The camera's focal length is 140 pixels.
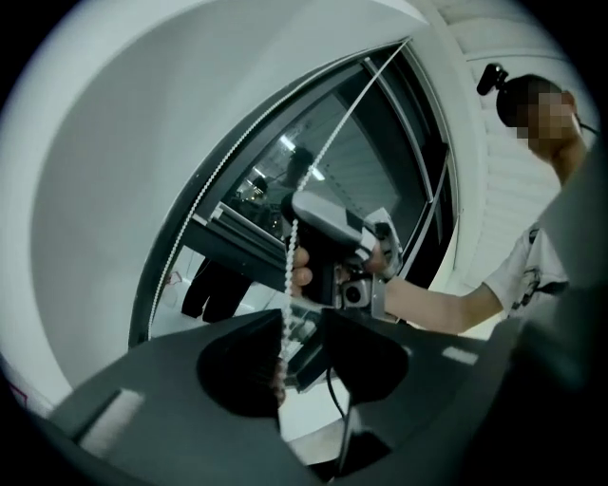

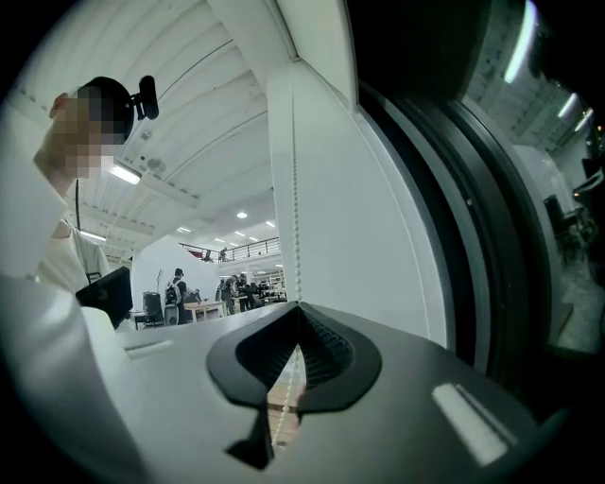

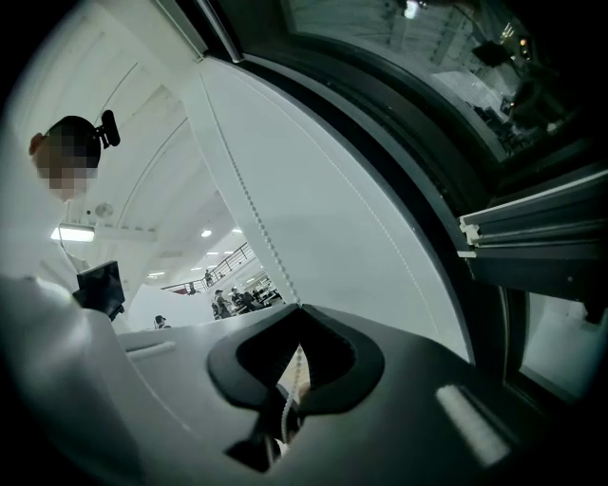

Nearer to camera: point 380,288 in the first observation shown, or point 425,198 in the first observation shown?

point 380,288 in the first observation shown

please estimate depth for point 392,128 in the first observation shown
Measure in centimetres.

43.7 cm

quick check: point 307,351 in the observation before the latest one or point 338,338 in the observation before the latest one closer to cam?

point 338,338 in the observation before the latest one

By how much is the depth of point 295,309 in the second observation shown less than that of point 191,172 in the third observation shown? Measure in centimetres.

127.3 cm

